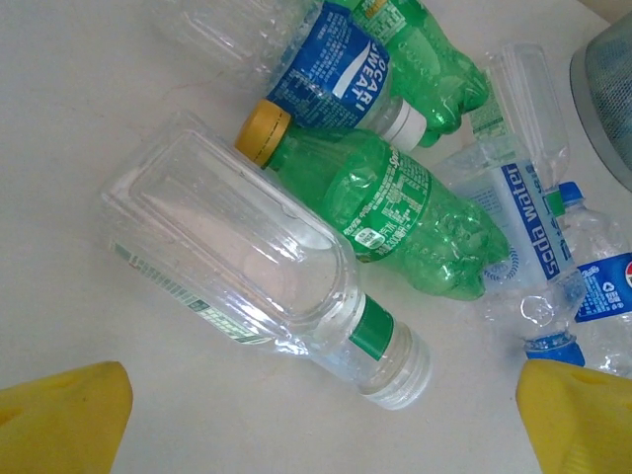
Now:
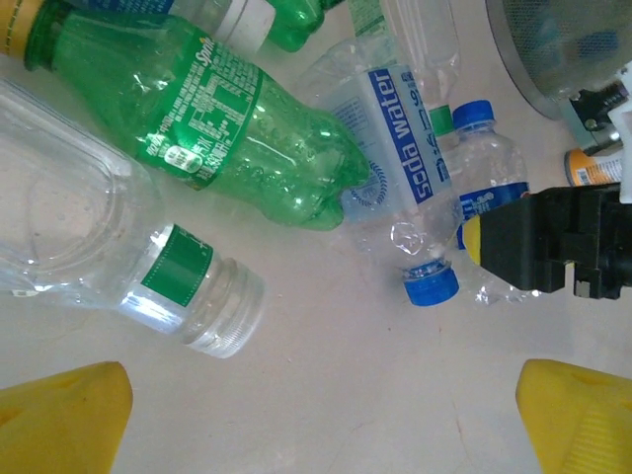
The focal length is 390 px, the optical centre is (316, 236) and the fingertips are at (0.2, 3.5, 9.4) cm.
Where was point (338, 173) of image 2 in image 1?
[484, 252]
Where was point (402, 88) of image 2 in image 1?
[528, 178]
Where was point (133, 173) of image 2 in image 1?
[348, 249]
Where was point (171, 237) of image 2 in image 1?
[366, 303]
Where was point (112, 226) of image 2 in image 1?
[338, 292]
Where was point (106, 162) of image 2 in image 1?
[337, 242]
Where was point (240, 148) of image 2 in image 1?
[414, 231]
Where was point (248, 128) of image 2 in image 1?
[423, 215]
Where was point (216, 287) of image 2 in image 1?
[398, 347]
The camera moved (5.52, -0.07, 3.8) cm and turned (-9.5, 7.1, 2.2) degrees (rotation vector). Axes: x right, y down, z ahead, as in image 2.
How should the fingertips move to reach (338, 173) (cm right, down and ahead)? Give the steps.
Match in image 1: (484, 252)
Lens distortion: small
With the camera's turn undone = (484, 252) rotated by (9.5, -7.1, -2.2) degrees = (430, 182)
Shift in x = 430 − 338 = 92 px
Pixels from centre = 430 − 316 = 114 px
Depth = (focal length × move right − pixels from centre × move ahead) ÷ shift = (390 × 5.52 − 114 × 3.8) ÷ 92 = (2152.8 − 433.2) ÷ 92 = 1719.6 ÷ 92 = 18.7 cm
Right of the camera = (x − centre x) × depth ÷ focal length = (338 − 316) × 18.7 ÷ 390 = 1.1 cm
Down from the camera = (y − centre y) × depth ÷ focal length = (173 − 236) × 18.7 ÷ 390 = -3.0 cm
Offset = (right, down, depth) − fingertips = (1.1, -3.0, 18.7) − (0.2, 3.5, 9.4) = (0.9, -6.5, 9.3) cm
Would closing now pinch that exact spot? no
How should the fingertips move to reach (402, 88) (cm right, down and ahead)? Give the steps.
Match in image 1: (528, 178)
Lens distortion: small
With the camera's turn undone = (528, 178) rotated by (9.5, -7.1, -2.2) degrees = (472, 108)
Shift in x = 472 − 402 = 70 px
Pixels from centre = 472 − 316 = 156 px
Depth = (focal length × move right − pixels from centre × move ahead) ÷ shift = (390 × 5.52 − 156 × 3.8) ÷ 70 = (2152.8 − 592.8) ÷ 70 = 1560 ÷ 70 = 22.3 cm
Right of the camera = (x − centre x) × depth ÷ focal length = (402 − 316) × 22.3 ÷ 390 = 4.9 cm
Down from the camera = (y − centre y) × depth ÷ focal length = (88 − 236) × 22.3 ÷ 390 = -8.5 cm
Offset = (right, down, depth) − fingertips = (4.9, -8.5, 22.3) − (0.2, 3.5, 9.4) = (4.7, -12.0, 12.9) cm
Would closing now pinch that exact spot? no
